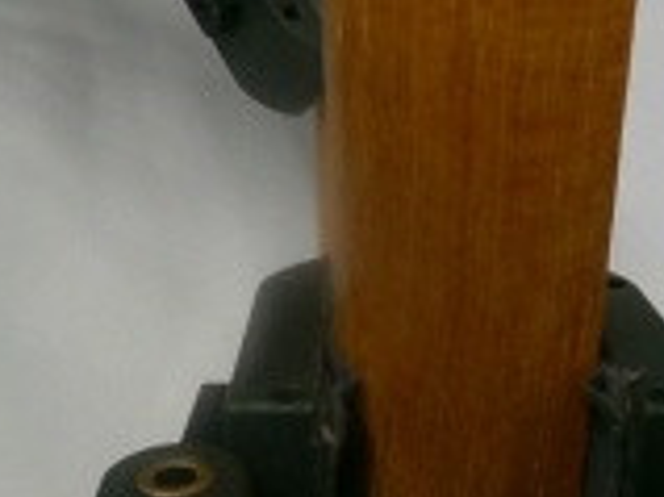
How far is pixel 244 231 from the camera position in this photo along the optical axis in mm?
270

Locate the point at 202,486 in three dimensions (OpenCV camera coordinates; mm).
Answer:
(-10, 18, 69)

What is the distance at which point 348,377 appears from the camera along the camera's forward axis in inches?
3.25

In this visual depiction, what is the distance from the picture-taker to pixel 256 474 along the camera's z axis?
74 mm

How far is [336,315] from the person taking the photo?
8.7 centimetres

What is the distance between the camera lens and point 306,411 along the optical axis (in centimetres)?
7.3

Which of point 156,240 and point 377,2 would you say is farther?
point 156,240

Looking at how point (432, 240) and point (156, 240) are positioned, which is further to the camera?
point (156, 240)

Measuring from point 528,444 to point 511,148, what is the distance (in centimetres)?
2.7

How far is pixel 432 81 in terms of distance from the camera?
0.068 meters

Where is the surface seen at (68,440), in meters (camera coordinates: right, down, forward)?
(-0.065, 0.048, 0.224)

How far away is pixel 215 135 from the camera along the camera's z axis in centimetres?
29.5

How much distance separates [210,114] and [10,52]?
0.076 m

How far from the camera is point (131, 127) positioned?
295 millimetres

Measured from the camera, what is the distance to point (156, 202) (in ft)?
0.905

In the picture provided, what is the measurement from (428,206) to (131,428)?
0.173 meters

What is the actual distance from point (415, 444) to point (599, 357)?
0.061 feet

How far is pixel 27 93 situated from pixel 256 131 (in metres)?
0.078

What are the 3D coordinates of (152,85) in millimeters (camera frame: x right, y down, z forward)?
(-60, -54, 309)

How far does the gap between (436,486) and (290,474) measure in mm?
15

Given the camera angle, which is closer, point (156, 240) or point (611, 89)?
point (611, 89)
